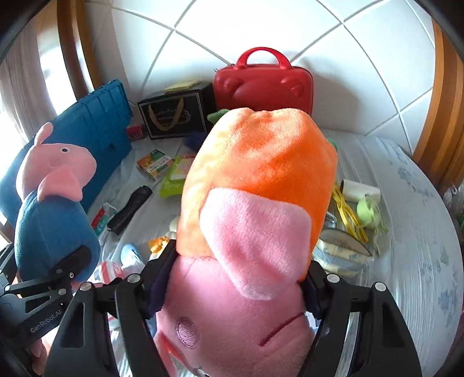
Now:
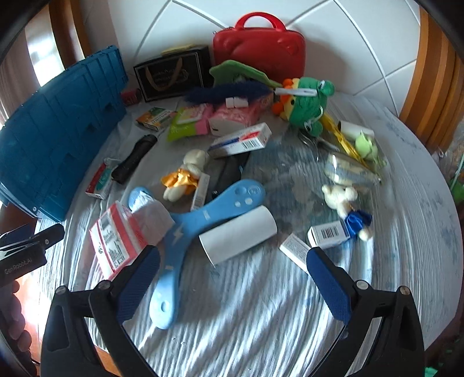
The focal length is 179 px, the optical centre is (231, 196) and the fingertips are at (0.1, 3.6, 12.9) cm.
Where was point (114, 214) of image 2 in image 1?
[104, 272]
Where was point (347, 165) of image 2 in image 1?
[335, 249]
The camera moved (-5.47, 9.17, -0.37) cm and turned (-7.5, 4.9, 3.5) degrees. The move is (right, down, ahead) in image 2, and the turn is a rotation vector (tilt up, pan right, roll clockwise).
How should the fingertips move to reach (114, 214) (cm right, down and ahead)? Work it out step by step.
Match in image 1: (104, 272)
Lens distortion: too large to triangulate
Depth by eye ≈ 23.7 cm
Right of the camera ≈ -18.5 cm
Down from the camera ≈ 2.8 cm
From the fingertips = (right, down, depth) - fingertips = (-18.5, 2.8, 23.7) - (0.1, 3.6, 12.9) = (-18.6, -0.8, 10.8) cm
Between the fingers? no
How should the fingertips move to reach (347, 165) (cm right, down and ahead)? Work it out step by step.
Match in image 1: (335, 249)
Lens distortion: too large to triangulate
Depth by eye ≈ 24.8 cm
Right of the camera ≈ 19.2 cm
Down from the camera ≈ -5.1 cm
From the fingertips = (right, down, depth) - fingertips = (19.2, -5.1, 24.8) - (0.1, 3.6, 12.9) = (19.1, -8.7, 11.9) cm
Between the fingers? no
